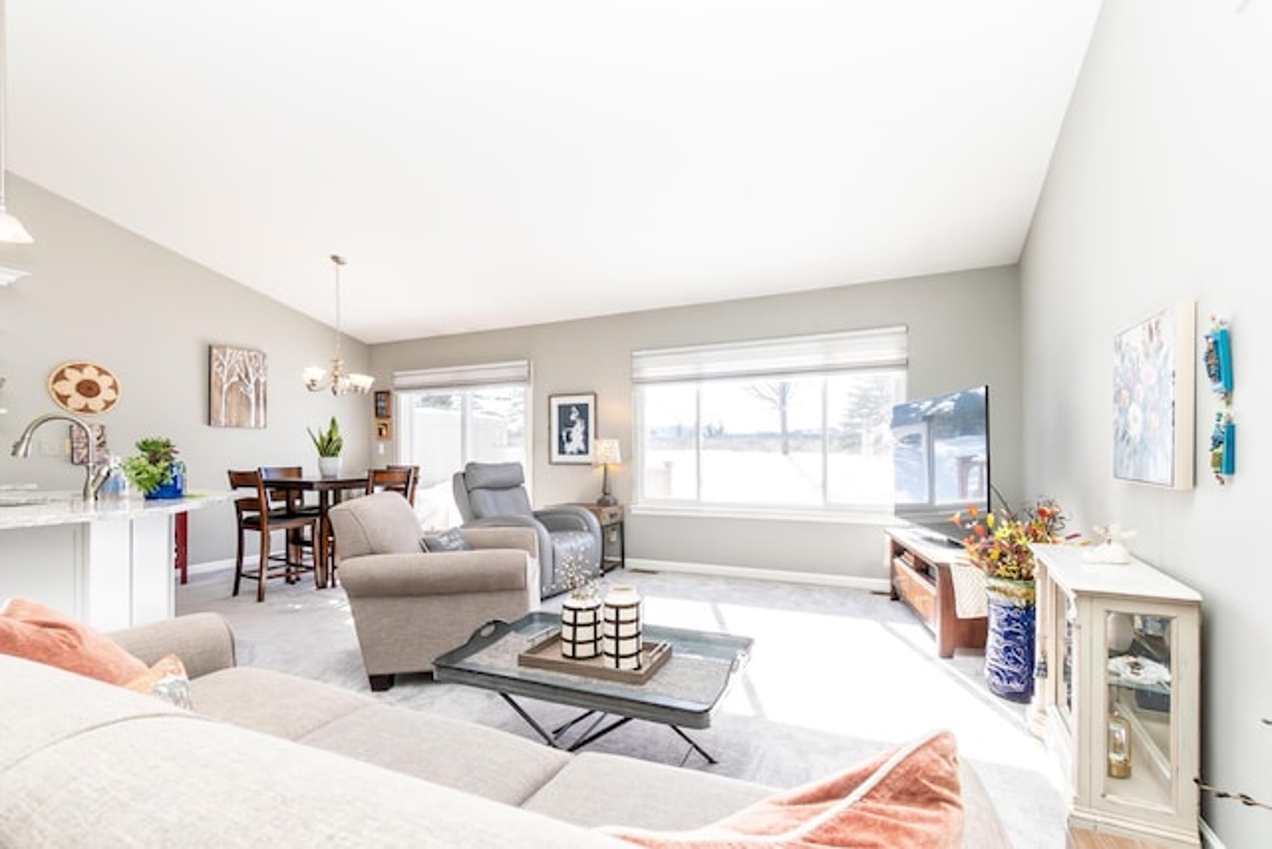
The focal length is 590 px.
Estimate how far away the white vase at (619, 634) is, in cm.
190.7
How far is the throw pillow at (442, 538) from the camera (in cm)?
305.3
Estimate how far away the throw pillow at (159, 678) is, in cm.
109.8
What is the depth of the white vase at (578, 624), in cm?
194.1
